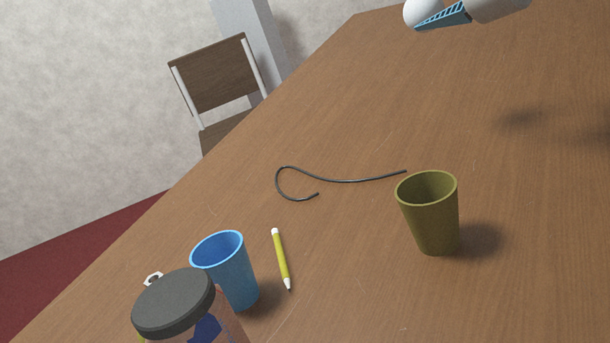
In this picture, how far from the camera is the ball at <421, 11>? 25.3in
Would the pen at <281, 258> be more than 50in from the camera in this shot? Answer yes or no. no
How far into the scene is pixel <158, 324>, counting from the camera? 15.3in
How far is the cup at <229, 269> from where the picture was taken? 21.1in
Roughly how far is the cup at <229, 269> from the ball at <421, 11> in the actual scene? 16.4in
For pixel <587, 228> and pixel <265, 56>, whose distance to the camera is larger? pixel <265, 56>
